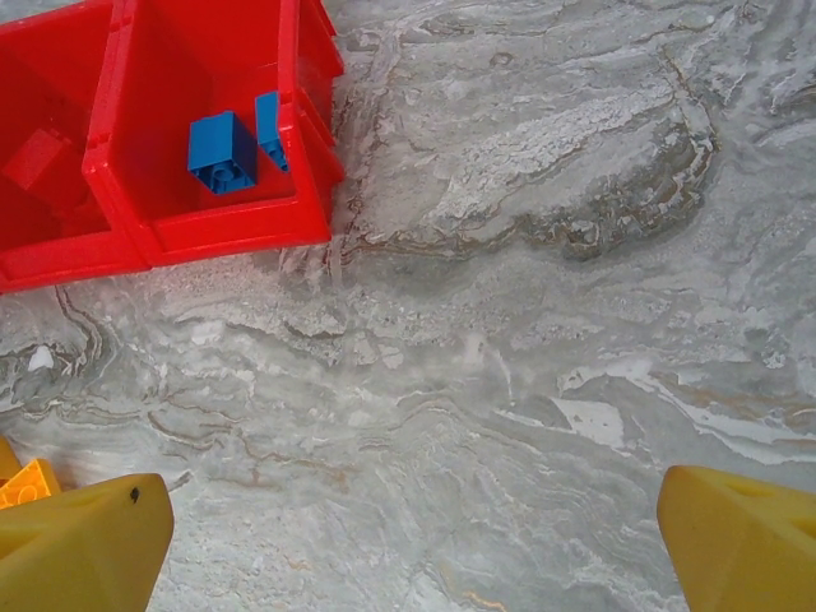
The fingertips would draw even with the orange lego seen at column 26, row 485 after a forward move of 15.1 centimeters.
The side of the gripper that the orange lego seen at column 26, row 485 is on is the left.
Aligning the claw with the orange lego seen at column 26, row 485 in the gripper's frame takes 22.8 centimeters to the left and 14.8 centimeters down.
